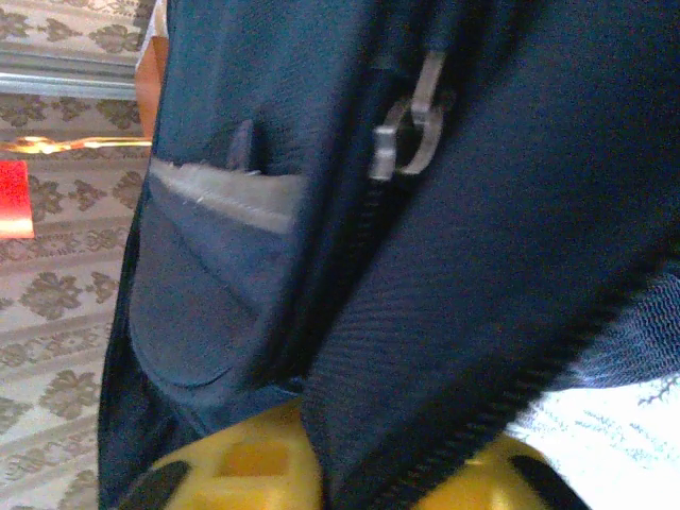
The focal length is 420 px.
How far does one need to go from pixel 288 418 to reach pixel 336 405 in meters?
0.016

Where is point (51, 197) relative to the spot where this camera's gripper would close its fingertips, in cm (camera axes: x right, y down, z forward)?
(-42.6, -11.9, 50.5)

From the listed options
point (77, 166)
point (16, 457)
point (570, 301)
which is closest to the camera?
point (570, 301)

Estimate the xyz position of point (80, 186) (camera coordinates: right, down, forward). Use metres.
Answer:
(-0.398, -0.103, 0.622)

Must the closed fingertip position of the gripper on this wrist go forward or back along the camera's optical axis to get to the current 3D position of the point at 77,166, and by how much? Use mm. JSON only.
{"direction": "forward", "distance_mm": 530}

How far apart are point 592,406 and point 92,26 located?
695 mm

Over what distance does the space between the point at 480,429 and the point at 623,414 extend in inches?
5.37

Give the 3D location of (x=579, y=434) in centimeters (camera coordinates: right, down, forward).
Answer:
(9.5, 7.2, 16.4)

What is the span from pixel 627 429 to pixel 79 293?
0.663 meters

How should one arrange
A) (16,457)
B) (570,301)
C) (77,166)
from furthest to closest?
(77,166), (16,457), (570,301)

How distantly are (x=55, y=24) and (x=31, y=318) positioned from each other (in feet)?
1.289

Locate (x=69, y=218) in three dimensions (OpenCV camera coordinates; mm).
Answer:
(-404, -54, 607)

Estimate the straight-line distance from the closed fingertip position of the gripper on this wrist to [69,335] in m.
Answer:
0.632

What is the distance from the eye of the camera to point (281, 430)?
7.2cm

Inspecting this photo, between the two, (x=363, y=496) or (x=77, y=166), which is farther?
(x=77, y=166)

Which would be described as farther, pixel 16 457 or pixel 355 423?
pixel 16 457

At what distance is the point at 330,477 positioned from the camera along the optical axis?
0.060 metres

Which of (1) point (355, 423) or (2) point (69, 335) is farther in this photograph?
(2) point (69, 335)

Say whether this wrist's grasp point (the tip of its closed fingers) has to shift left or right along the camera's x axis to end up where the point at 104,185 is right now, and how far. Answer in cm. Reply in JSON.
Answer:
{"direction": "left", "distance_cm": 37.3}

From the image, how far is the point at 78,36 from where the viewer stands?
566 mm

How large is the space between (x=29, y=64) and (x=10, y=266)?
285 mm

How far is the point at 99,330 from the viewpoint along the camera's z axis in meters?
0.605

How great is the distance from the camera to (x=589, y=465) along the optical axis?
164mm

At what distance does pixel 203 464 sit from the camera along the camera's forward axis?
62mm

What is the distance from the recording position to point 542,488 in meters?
0.056

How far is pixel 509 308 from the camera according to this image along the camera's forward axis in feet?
0.161

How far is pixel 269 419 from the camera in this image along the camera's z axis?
3.05 inches
